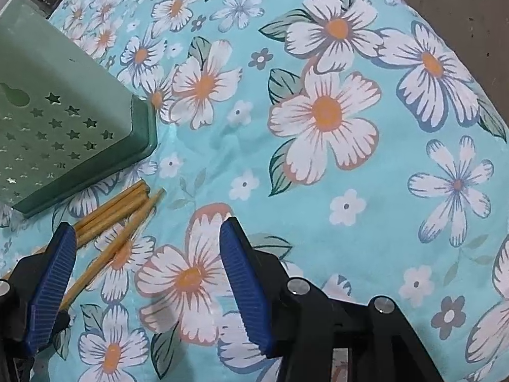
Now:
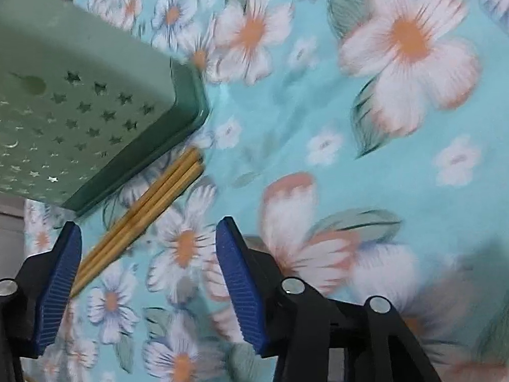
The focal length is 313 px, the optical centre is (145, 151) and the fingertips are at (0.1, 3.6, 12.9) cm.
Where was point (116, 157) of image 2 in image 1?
[72, 170]
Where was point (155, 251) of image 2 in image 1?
[93, 255]
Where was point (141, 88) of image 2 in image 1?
[106, 116]
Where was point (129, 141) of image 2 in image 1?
[85, 159]
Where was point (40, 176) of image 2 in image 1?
[1, 175]
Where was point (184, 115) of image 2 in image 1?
[136, 144]
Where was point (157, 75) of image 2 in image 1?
[120, 108]
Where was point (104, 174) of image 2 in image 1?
[57, 183]
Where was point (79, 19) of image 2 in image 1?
[66, 46]
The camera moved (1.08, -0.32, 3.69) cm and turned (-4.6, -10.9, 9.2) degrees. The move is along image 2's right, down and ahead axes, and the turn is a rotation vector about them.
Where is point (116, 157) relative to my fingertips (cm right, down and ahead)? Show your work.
Same point in image 1: (72, 170)
Lens distortion: too large to triangulate
Depth ≈ 22.4 cm
Right of the camera = (x − centre x) × depth ÷ focal length = (116 − 145) × 22.4 ÷ 313 = -2.1 cm
Down from the camera = (y − centre y) × depth ÷ focal length = (157 − 151) × 22.4 ÷ 313 = 0.4 cm
From the fingertips = (right, down, depth) − fingertips = (-2.1, 0.4, 22.4) − (0.1, 3.6, 12.9) = (-2.2, -3.2, 9.5) cm
Is that point where the fingertips would close? no
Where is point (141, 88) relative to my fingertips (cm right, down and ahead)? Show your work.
Same point in image 1: (106, 116)
Lens distortion: small
Corrected for the turn = (106, 116) rotated by (4.6, 10.9, -9.2) degrees = (158, 93)
Disparity in x = 158 − 141 = 17 px
Pixels from centre = 158 − 145 = 13 px
Depth = (focal length × move right − pixels from centre × move ahead) ÷ disparity = (313 × 1.08 − 13 × 3.69) ÷ 17 = (338.04 − 47.97) ÷ 17 = 290.07 ÷ 17 = 17.1 cm
Right of the camera = (x − centre x) × depth ÷ focal length = (141 − 145) × 17.1 ÷ 313 = -0.2 cm
Down from the camera = (y − centre y) × depth ÷ focal length = (88 − 151) × 17.1 ÷ 313 = -3.4 cm
From the fingertips = (right, down, depth) − fingertips = (-0.2, -3.4, 17.1) − (0.1, 3.6, 12.9) = (-0.3, -7.0, 4.2) cm
Is that point where the fingertips would close? no
